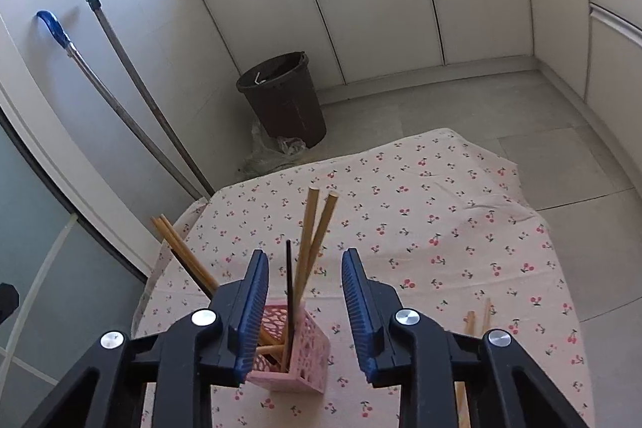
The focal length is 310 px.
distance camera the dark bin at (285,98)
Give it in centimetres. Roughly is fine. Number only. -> 95
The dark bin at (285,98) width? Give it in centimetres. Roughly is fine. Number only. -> 22
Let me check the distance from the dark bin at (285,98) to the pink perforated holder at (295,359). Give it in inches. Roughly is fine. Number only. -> 33
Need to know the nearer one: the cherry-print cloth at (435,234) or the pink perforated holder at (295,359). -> pink perforated holder
